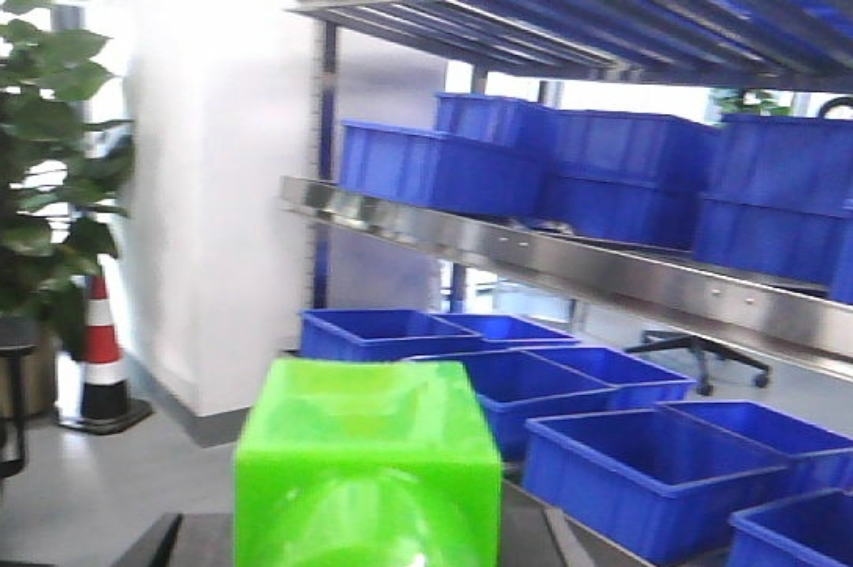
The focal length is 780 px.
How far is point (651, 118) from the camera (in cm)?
168.7
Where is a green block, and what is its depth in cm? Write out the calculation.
Position in the image: (366, 519)
Endpoints: (234, 554), (499, 554)
Size in the image = 499 - 234 = 265 px
True size ≈ 3.0 cm
Distance = focal length * true size / size in the image = 780 * 3.0 / 265 = 8.8 cm
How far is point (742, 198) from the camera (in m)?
1.50
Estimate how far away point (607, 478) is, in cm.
146.2
